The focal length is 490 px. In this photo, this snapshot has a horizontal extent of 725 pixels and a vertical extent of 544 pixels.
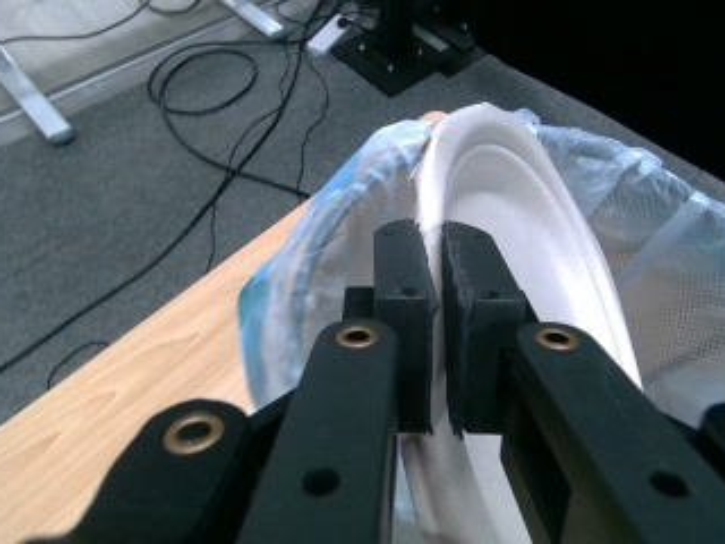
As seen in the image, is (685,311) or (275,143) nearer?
(685,311)

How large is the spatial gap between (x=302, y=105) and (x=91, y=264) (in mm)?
763

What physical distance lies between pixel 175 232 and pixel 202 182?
17.5cm

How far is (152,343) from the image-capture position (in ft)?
1.569

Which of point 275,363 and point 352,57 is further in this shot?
point 352,57

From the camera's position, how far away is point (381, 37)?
1643mm

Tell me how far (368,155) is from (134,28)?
186.0 cm

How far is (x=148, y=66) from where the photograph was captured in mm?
1639

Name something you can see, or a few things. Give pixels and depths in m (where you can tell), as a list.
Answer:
- bag [710,307]: 0.245 m
- plate [506,193]

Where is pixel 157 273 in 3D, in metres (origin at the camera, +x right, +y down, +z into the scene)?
(-0.503, 0.003, 1.250)

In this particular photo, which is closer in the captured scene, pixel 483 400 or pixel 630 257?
pixel 483 400

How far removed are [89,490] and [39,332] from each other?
0.910 m

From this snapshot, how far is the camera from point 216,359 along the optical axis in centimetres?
47.2

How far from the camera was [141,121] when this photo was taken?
4.972 feet

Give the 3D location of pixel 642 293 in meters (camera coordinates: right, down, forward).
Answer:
(0.165, 0.013, 0.277)

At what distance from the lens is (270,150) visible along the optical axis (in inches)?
57.73

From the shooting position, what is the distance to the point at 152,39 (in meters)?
1.711

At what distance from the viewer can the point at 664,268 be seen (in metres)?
0.259
